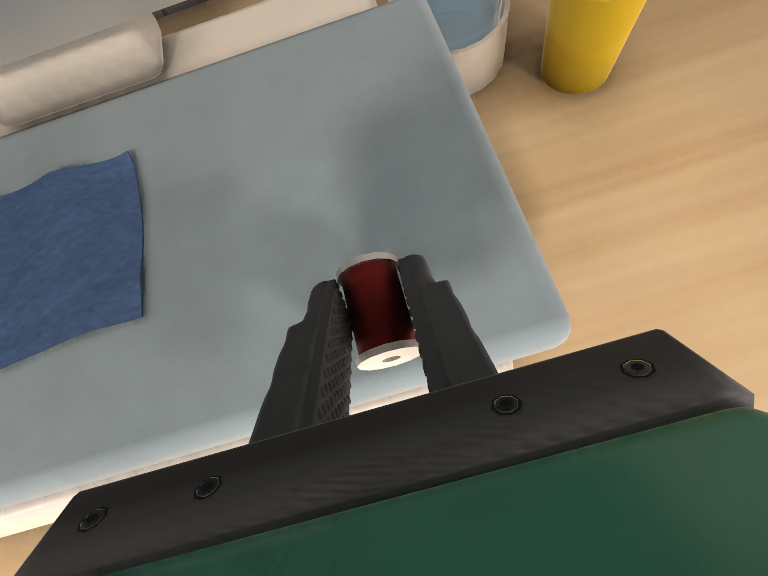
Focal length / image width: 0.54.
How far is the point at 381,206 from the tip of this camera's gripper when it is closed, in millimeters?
85

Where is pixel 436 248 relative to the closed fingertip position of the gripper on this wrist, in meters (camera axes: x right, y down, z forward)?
(0.034, -0.024, 0.053)

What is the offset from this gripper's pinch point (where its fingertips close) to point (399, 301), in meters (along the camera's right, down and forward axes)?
(0.010, 0.003, -0.014)

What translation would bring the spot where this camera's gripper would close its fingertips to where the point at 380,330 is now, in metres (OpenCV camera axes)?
(0.003, 0.014, -0.022)

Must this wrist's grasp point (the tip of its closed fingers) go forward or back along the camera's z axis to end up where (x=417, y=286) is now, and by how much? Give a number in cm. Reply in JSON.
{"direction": "back", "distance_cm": 4.0}

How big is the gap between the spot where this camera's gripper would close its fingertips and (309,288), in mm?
69

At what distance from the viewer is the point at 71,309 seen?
0.262 meters

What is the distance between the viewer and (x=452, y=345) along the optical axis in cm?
10.6

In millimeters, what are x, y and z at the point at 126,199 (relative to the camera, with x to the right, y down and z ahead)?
(-173, -60, 286)

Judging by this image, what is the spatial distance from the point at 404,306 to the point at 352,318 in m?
0.022

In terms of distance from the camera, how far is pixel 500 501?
0.168 feet

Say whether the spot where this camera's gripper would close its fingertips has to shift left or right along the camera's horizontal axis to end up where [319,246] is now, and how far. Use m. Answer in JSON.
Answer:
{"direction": "left", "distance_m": 0.034}

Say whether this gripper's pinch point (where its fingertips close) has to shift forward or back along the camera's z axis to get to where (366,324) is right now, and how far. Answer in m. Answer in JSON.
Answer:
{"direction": "back", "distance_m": 0.019}

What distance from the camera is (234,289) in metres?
0.250

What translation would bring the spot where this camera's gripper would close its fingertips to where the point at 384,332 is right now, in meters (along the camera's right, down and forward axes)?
(0.004, 0.015, -0.022)

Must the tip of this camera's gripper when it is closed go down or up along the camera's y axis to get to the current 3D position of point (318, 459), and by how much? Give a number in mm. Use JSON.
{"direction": "down", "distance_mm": 25}

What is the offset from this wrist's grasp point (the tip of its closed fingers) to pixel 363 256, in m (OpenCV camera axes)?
(-0.004, -0.015, -0.011)

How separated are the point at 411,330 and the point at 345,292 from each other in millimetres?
33

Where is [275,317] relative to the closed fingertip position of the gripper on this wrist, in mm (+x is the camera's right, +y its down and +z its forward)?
(-57, 14, 54)

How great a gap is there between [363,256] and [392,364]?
0.048m
